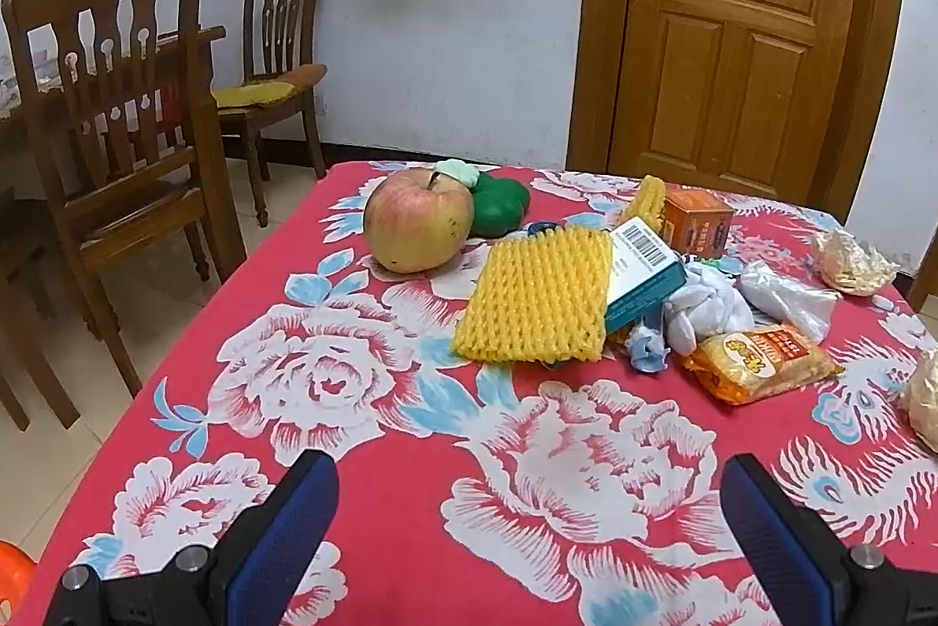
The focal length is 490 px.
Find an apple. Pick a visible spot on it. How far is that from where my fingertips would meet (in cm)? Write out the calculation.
Where the fingertips would meet: pixel (531, 445), depth ≈ 13.1 cm
Apple: pixel (417, 218), depth ≈ 28.7 cm
Ahead = object depth - fingertip depth = 28.7 - 13.1 = 15.6 cm
Right of the fingertips ≈ -7.0 cm
Down from the fingertips ≈ -9.6 cm
Total distance = sqrt(ahead^2 + right^2 + down^2) = sqrt(15.6^2 + (-7.0)^2 + (-9.6)^2) = 19.6 cm
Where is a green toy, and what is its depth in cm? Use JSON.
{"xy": [500, 201], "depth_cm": 37.4}
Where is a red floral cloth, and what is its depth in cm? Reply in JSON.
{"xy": [531, 613], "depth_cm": 15.4}
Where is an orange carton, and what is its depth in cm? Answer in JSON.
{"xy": [693, 218], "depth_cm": 33.9}
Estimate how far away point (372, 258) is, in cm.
33.2
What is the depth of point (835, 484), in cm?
19.8
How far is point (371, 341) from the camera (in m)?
0.27
